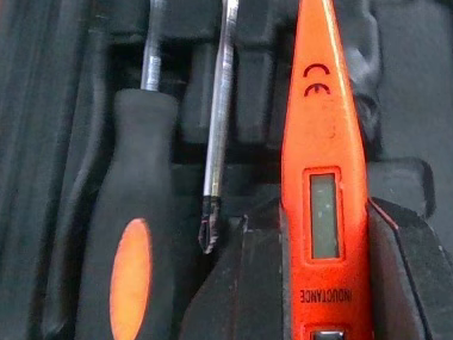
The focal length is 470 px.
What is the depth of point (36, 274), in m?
0.106
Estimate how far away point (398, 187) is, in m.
0.125
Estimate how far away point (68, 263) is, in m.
0.111
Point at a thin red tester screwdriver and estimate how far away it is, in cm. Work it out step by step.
Location: (318, 202)
Edge pixels: (283, 189), (366, 186)
Size in pixels = √((366 − 283)² + (189 − 186)²) = 83 px
Physical size ≈ 1.6 cm
Depth = focal length × physical size / size in pixels = 470 × 1.6 / 83 = 9.1 cm
